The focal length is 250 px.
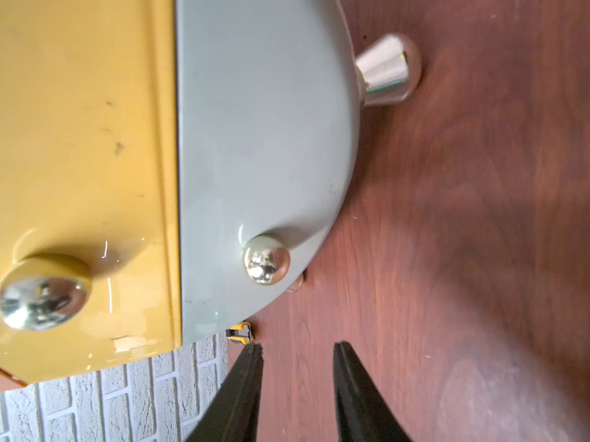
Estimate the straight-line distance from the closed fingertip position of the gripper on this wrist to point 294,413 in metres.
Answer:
0.185

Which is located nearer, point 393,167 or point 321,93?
point 321,93

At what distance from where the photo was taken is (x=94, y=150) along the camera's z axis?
62mm

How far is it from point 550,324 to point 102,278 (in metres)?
0.150

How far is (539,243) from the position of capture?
7.3cm

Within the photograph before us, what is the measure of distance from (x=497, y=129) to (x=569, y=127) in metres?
0.017

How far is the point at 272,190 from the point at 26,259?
0.249 ft

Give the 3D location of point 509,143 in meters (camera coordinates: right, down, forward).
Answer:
(0.069, -0.023, 0.078)

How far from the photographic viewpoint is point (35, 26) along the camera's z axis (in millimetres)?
47

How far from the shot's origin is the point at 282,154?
0.261ft

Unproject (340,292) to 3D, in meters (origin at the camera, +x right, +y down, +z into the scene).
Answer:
(0.030, 0.044, 0.163)

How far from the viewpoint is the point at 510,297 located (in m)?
0.080

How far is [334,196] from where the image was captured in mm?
107

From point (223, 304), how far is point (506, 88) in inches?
5.88

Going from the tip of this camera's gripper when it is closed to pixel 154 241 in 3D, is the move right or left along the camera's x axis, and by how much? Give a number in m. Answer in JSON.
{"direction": "left", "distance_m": 0.053}

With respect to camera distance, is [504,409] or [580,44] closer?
[580,44]

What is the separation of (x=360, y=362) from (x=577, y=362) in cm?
5.9

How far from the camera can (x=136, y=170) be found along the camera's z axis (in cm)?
6.9

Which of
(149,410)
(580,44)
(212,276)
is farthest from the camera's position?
(149,410)

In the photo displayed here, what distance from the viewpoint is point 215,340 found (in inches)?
24.06

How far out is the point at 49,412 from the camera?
48.0 cm

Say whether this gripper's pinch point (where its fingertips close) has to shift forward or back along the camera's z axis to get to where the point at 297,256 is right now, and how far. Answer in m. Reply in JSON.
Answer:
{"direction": "forward", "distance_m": 0.034}

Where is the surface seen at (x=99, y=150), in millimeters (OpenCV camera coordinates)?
(-49, -16, 63)

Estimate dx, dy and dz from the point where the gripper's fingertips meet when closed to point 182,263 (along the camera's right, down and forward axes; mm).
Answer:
(-49, -33, 9)

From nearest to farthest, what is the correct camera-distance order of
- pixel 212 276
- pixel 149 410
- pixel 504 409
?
1. pixel 504 409
2. pixel 212 276
3. pixel 149 410

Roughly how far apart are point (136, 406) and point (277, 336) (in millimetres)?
496
